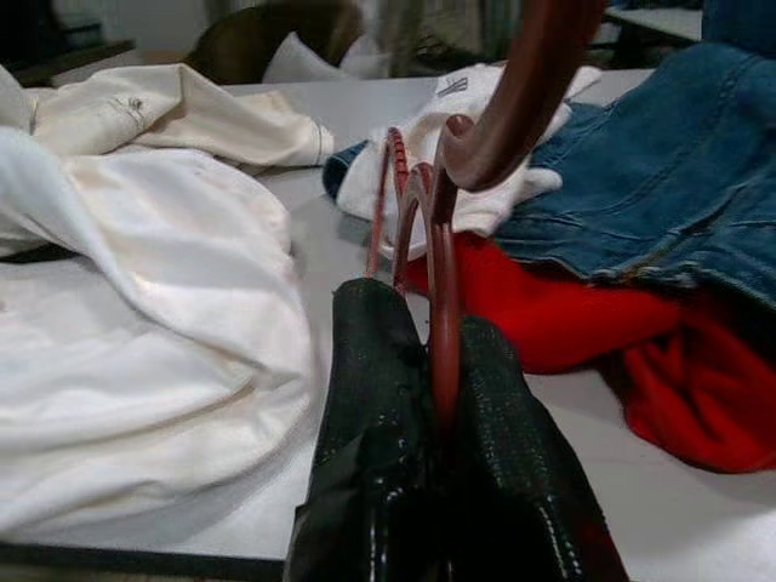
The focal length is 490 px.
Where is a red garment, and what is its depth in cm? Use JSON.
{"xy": [561, 321], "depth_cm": 20.5}
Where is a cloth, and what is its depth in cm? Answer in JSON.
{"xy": [663, 203], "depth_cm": 24.4}
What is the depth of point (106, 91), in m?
0.40
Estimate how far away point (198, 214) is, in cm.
25.4
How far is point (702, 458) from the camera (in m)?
0.18
